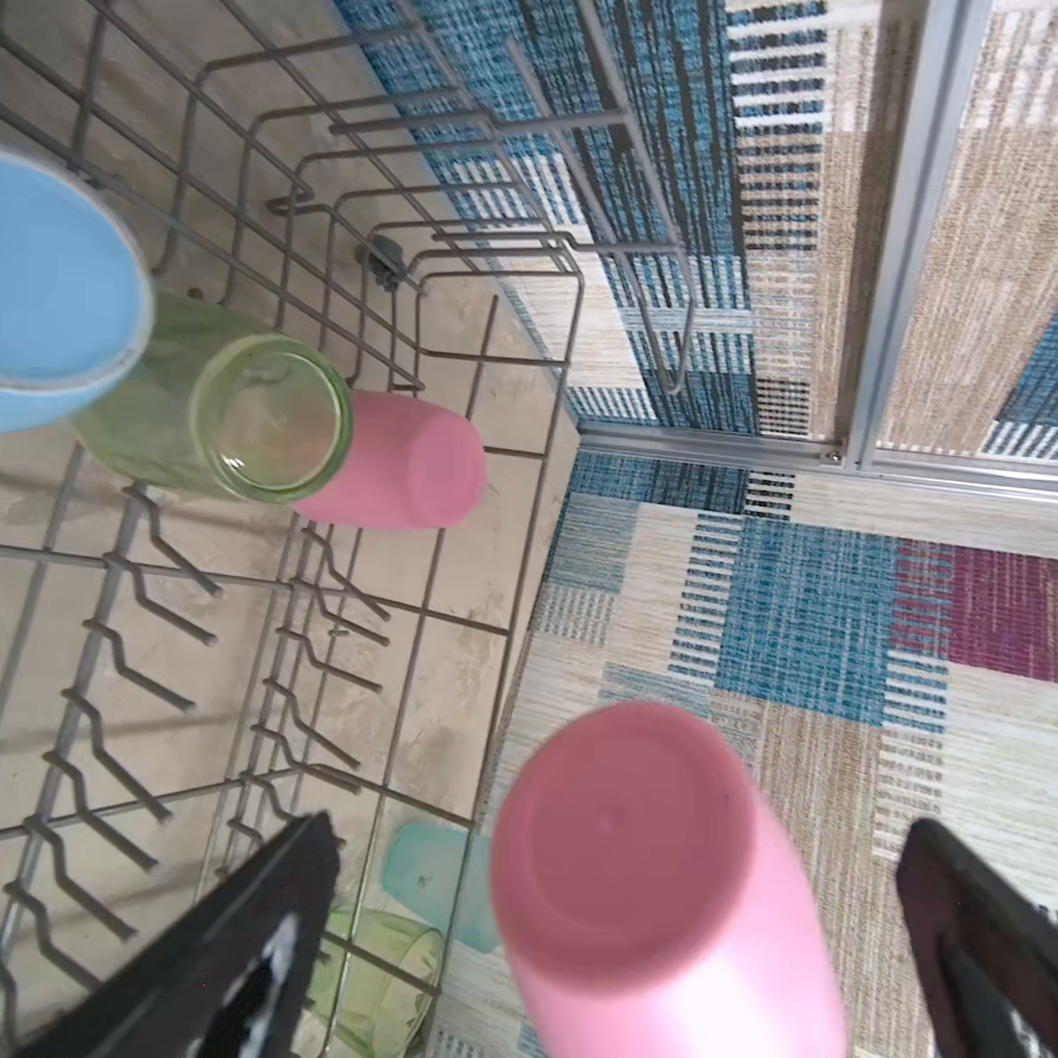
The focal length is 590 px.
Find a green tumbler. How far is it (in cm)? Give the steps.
Position in the image: (223, 420)
Edge pixels: (180, 493), (264, 326)
Size in pixels = √((264 − 180)² + (493 − 326)²) = 187 px
Actual size ≈ 7.1 cm
Depth = focal length × actual size ÷ size in pixels = 590 × 7.1 ÷ 187 = 22.4 cm
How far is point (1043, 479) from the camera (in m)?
0.69
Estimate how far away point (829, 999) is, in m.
0.14
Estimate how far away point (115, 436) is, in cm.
23.1
